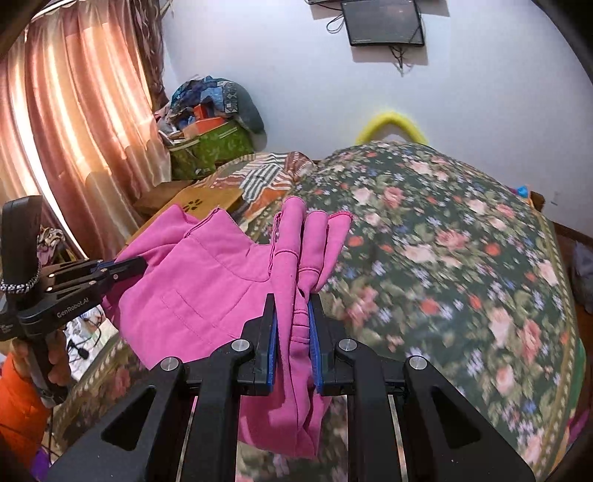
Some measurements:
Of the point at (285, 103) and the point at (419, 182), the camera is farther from the point at (285, 103).
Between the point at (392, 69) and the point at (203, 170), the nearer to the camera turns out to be the point at (392, 69).
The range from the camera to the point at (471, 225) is 0.315 m.
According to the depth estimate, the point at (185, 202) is 0.780 m from the camera.
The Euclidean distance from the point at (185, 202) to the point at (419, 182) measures 0.755 m.
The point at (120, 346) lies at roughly 0.268 m from the camera.
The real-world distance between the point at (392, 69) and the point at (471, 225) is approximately 1.083 m.
